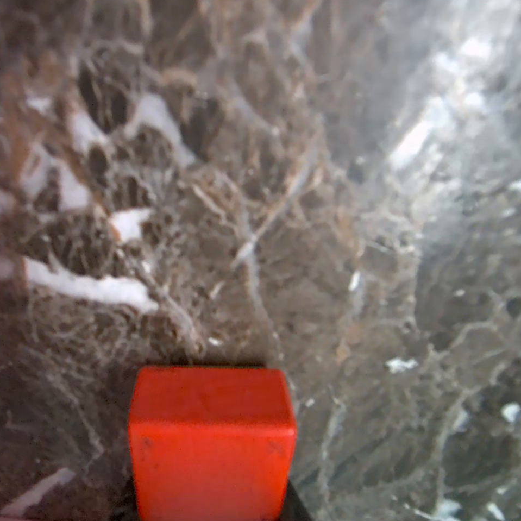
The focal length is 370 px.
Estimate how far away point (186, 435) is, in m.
0.06
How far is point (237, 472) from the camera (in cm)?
6.6
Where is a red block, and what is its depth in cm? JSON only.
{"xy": [213, 430], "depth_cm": 6.2}
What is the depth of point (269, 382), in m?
0.07
